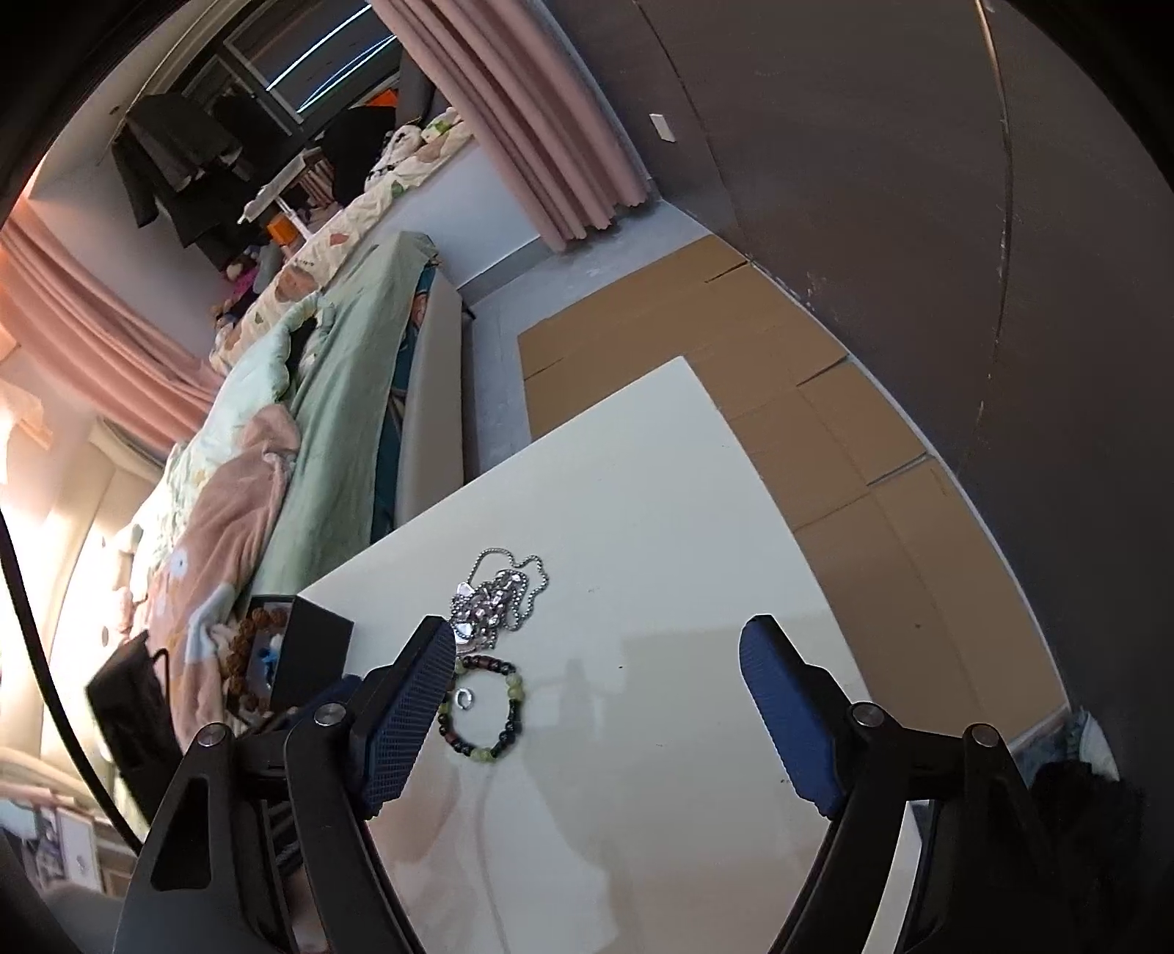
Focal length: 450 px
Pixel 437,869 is 0.000 metres above the work surface.
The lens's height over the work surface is 0.199 metres.
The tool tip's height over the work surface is 0.084 metres.
